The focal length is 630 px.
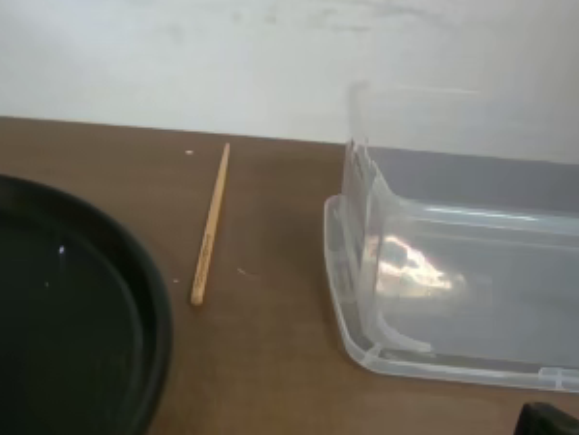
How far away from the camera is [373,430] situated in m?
0.323

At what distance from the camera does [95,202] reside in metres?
0.483

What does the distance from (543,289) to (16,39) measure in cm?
49.5

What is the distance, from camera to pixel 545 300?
339 millimetres

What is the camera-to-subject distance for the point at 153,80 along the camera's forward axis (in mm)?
591

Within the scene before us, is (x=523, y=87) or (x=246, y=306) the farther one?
(x=523, y=87)

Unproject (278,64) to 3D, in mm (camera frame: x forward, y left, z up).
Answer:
(587, 11, 143)

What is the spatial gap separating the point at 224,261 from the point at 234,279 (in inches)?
0.77

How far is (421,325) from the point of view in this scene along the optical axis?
35.0 cm

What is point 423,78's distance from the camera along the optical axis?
1.964ft

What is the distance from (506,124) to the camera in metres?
0.470

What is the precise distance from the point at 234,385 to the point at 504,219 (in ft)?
0.522

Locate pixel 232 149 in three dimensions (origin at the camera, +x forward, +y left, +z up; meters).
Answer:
(0.593, 0.055, 0.064)

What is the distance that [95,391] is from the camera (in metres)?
0.314

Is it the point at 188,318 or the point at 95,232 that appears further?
the point at 95,232

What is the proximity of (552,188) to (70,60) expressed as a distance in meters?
0.434

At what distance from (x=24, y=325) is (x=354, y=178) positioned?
21.3cm

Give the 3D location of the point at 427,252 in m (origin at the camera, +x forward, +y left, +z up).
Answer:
(0.318, -0.066, -0.017)

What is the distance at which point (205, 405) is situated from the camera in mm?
321

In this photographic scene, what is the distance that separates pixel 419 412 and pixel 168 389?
131mm

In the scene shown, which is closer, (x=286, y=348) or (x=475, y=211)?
(x=475, y=211)

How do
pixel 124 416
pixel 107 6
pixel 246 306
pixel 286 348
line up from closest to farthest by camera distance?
1. pixel 124 416
2. pixel 286 348
3. pixel 246 306
4. pixel 107 6

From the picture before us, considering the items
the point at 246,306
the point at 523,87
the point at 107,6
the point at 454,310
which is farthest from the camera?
the point at 523,87
